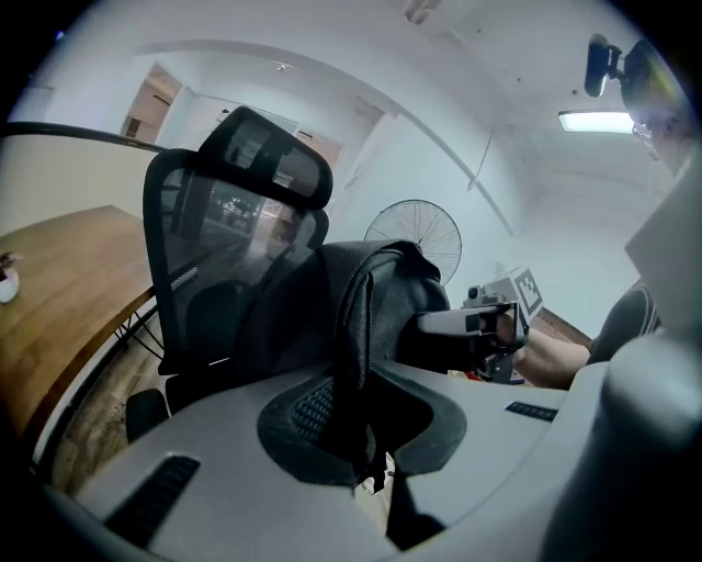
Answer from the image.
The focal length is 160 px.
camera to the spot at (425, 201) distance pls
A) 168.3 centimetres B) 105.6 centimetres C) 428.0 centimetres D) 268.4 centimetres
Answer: B) 105.6 centimetres
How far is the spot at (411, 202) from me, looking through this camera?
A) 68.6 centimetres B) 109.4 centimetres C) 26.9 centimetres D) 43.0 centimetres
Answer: B) 109.4 centimetres
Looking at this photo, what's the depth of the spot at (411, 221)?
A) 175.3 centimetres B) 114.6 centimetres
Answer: B) 114.6 centimetres
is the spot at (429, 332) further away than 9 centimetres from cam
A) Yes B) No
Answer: A) Yes
